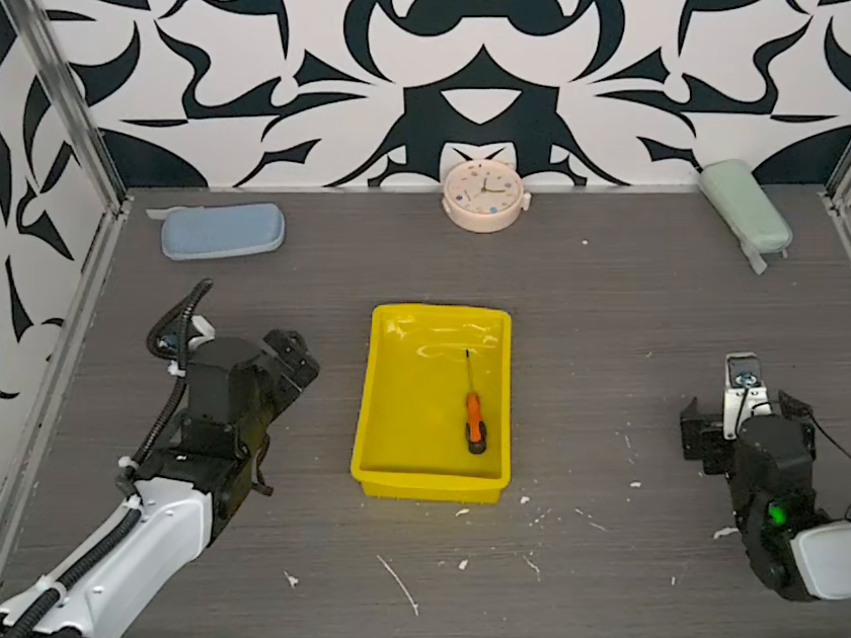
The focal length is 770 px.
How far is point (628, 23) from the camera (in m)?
1.063
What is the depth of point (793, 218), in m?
1.199
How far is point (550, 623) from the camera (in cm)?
82.6
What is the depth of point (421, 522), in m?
0.899
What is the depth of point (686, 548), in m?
0.875
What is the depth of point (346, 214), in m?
1.211
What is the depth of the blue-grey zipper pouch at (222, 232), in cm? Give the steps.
Edge pixels: (160, 233), (285, 230)
Physical size ≈ 19.0 cm
Size in the image = √((285 - 160)² + (233 - 230)²) = 125 px
Distance = focal length · physical size / size in the image = 770 · 19.0 / 125 = 117.0 cm
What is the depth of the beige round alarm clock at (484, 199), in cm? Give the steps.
Edge pixels: (455, 171), (512, 227)
Physical size ≈ 13.2 cm
Size in the image = √((512 - 455)² + (227 - 171)²) = 80 px
Distance = focal length · physical size / size in the image = 770 · 13.2 / 80 = 127.0 cm
